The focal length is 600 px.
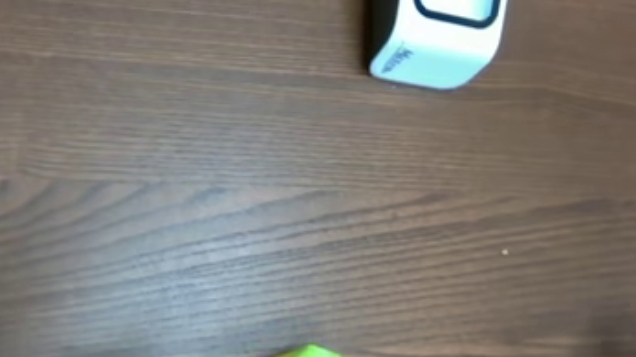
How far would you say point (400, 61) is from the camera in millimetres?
481

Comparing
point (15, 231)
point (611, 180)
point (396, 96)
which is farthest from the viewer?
point (611, 180)

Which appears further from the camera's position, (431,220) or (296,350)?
(431,220)

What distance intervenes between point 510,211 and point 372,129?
0.14m

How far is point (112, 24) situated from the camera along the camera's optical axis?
43.0cm

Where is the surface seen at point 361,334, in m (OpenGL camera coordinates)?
(0.032, -0.117, -0.442)

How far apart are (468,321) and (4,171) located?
363 mm

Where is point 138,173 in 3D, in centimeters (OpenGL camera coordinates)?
(-12.7, 0.4, -40.9)

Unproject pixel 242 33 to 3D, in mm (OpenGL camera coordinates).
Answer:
(-60, 111, -468)

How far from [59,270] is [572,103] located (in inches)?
18.49

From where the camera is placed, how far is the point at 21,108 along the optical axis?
0.39 m

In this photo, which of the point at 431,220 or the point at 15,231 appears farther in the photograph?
the point at 431,220

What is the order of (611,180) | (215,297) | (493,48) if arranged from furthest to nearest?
(611,180) > (493,48) > (215,297)

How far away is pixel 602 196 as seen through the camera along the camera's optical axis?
22.33 inches

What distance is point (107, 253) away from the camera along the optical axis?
1.268 ft

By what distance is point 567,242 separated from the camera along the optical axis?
21.20 inches

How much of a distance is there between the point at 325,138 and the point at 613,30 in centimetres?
33.6

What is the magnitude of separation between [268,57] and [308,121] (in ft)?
0.19

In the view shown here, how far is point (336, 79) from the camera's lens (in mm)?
490

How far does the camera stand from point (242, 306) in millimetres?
413

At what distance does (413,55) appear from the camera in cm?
47.2

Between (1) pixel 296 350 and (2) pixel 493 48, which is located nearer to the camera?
(1) pixel 296 350
